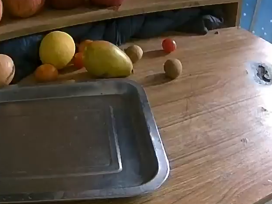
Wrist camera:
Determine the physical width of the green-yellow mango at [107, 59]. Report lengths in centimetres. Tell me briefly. The green-yellow mango at [107, 59] has a width of 6.9 cm.
